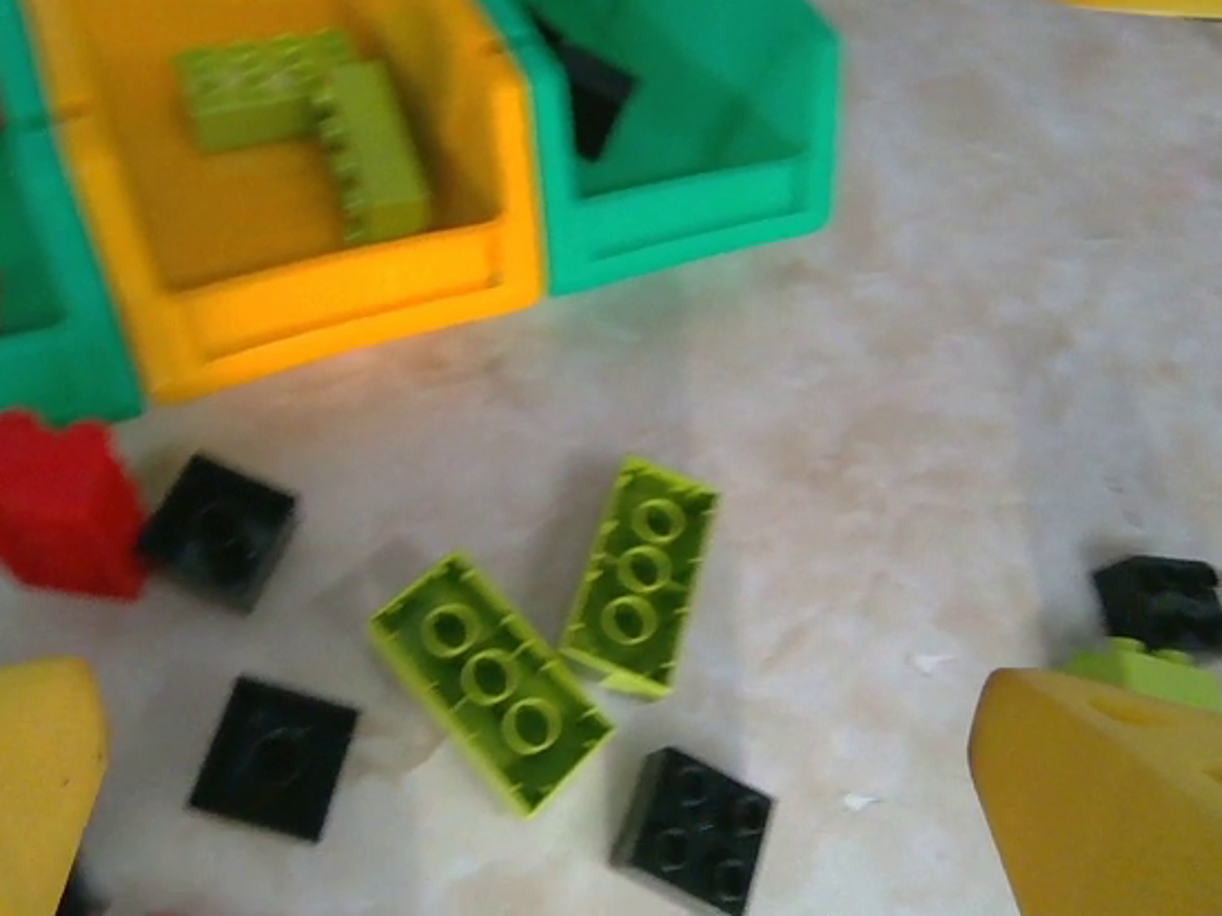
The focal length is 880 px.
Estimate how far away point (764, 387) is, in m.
0.317
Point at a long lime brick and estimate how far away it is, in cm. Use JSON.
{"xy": [460, 648], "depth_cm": 22.8}
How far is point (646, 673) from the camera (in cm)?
23.5
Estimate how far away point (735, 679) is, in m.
0.261
